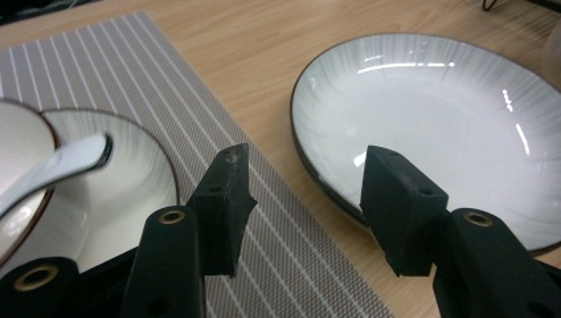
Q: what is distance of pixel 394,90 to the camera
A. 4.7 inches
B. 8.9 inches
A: B
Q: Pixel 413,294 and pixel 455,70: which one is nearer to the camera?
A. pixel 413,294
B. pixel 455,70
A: A
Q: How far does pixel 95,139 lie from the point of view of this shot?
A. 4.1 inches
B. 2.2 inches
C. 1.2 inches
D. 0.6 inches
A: A
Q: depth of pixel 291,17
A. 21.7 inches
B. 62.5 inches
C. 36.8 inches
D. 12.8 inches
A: D
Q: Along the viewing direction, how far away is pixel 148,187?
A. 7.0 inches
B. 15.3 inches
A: A
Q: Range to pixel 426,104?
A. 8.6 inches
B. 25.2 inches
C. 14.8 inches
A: A
